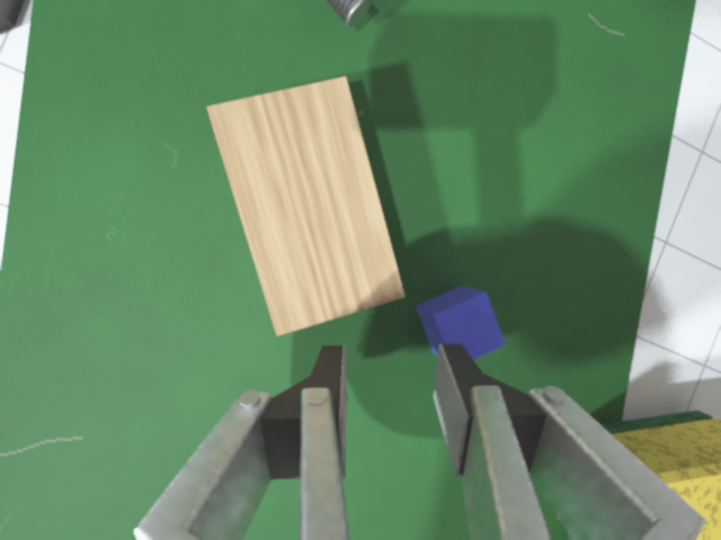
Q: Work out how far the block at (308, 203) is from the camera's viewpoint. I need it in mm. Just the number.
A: 97
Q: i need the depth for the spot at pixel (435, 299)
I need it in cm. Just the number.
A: 12.1
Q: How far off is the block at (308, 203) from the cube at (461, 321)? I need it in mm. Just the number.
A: 58
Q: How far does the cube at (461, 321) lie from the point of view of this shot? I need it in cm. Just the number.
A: 10.7
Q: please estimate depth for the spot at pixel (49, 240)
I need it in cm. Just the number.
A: 10.6
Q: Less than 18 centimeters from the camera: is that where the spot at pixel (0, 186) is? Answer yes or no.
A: yes
